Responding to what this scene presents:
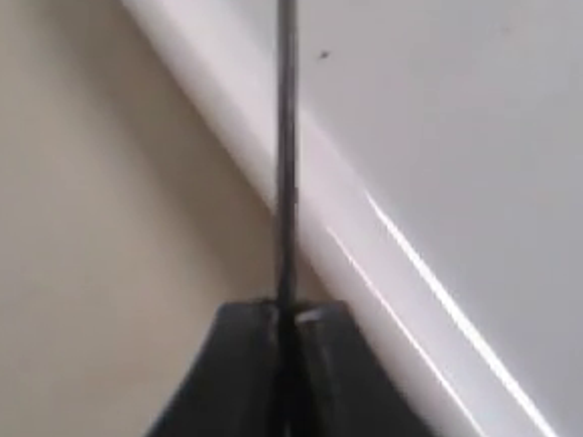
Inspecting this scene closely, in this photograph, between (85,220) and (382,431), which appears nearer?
(382,431)

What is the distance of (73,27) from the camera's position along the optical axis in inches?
7.80

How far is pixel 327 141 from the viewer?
19.1cm

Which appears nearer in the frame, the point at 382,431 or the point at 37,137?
the point at 382,431

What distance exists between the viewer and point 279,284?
174mm

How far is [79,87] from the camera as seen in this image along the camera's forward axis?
0.642ft

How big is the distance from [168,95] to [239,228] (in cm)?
3.0

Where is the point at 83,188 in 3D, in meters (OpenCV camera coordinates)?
(-0.040, -0.006, 0.192)

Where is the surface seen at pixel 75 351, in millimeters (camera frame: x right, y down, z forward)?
(-40, 24, 187)

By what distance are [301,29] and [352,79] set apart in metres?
0.015

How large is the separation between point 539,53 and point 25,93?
10.2cm

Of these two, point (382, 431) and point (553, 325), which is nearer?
point (382, 431)

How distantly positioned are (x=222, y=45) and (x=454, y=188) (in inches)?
2.06

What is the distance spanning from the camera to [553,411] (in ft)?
0.599

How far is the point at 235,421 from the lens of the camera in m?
0.090

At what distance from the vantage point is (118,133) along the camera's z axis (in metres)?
0.194

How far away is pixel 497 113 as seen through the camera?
19.2 cm

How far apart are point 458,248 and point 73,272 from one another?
73 mm

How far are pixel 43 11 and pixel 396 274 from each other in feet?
0.291

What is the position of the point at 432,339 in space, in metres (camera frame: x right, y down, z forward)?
(0.025, 0.021, 0.181)

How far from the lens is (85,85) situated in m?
0.196
